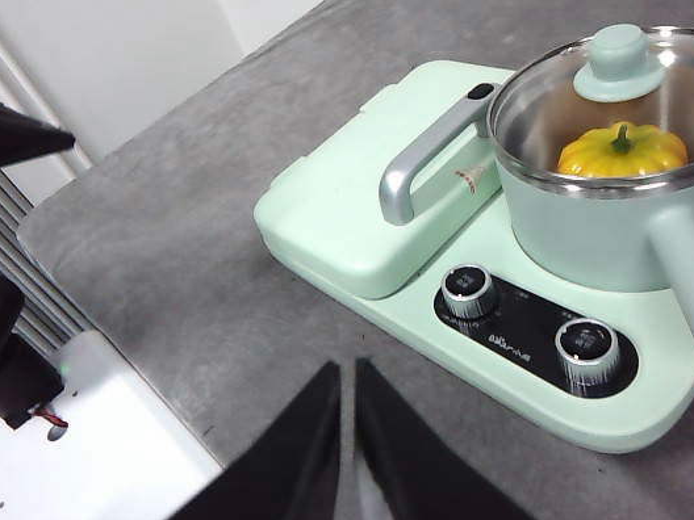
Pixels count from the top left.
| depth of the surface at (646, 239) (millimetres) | 333 |
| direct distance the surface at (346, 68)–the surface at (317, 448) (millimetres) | 801 |
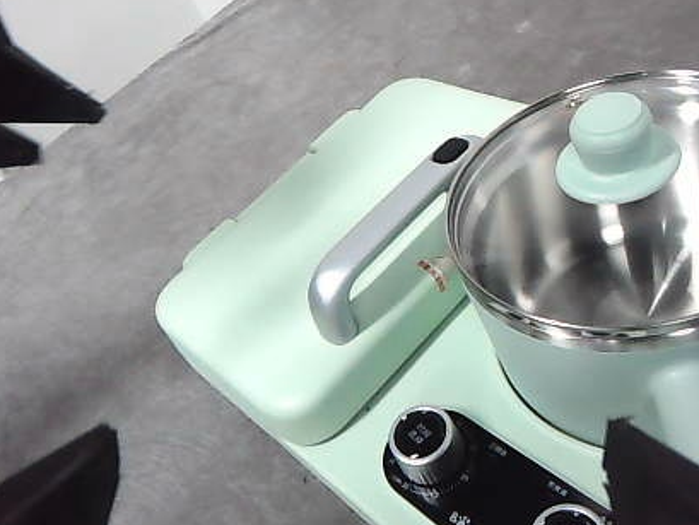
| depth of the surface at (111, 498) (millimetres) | 121 |
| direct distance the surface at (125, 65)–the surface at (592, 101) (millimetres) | 1479 |
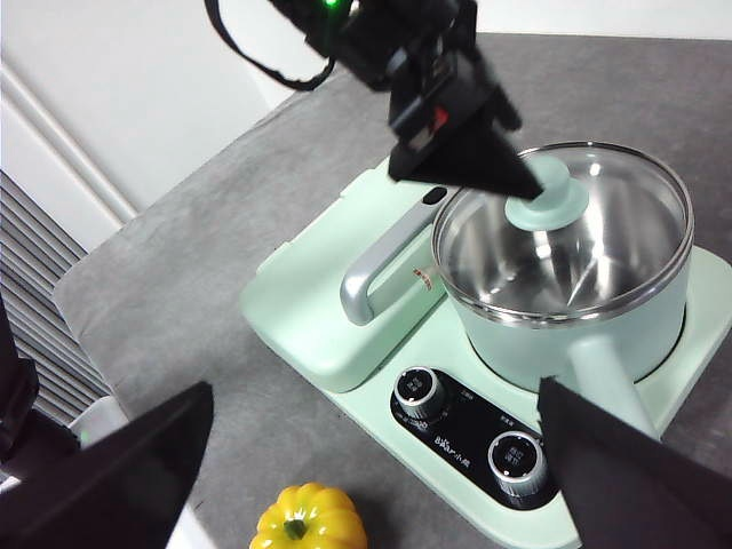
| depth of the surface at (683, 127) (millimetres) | 552 |
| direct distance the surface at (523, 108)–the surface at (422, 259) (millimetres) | 367 |
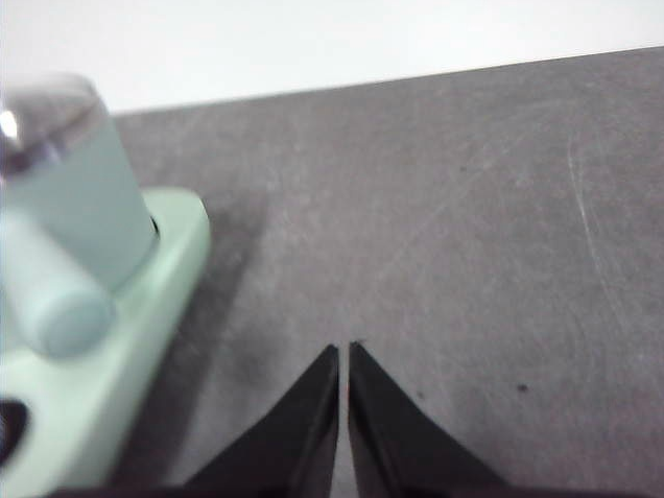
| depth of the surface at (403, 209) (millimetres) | 400 |
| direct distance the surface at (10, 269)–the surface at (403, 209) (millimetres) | 284 |
